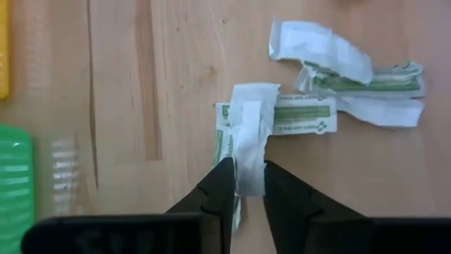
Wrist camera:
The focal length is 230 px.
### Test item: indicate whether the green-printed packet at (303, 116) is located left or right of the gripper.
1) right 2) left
1) right

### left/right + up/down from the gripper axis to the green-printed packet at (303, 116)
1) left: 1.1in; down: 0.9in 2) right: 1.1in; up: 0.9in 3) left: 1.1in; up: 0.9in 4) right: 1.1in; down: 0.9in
2) right: 1.1in; up: 0.9in

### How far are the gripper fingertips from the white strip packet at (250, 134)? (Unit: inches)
0.7in

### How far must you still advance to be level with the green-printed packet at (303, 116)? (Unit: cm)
1.2cm

